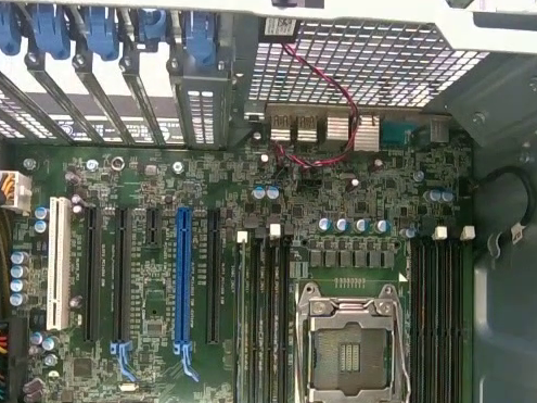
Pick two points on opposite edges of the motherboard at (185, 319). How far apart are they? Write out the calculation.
Actual size: about 30.5 cm
Edges: (30, 325), (471, 310)
Apparent size = sqrt((471 - 30)^2 + (325 - 310)^2) = 441 px
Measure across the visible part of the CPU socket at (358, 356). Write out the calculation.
Actual size: about 7.8 cm
Edges: (295, 357), (405, 356)
Apparent size = sqrt((405 - 295)^2 + (357 - 356)^2) = 110 px
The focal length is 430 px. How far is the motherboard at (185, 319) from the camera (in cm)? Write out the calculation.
Distance = focal length * actual size / apparent size = 430 * 30.5 / 441 = 29.7 cm
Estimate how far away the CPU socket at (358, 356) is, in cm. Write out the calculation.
Distance = focal length * actual size / apparent size = 430 * 7.8 / 110 = 30.5 cm
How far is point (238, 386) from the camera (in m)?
0.292
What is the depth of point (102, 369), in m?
0.288
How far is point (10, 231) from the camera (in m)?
0.283
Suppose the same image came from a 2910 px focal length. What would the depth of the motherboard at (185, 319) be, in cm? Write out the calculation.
Distance = focal length * actual size / apparent size = 2910 * 30.5 / 441 = 201.3 cm
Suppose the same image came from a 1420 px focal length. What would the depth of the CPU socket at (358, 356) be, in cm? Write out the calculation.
Distance = focal length * actual size / apparent size = 1420 * 7.8 / 110 = 100.7 cm
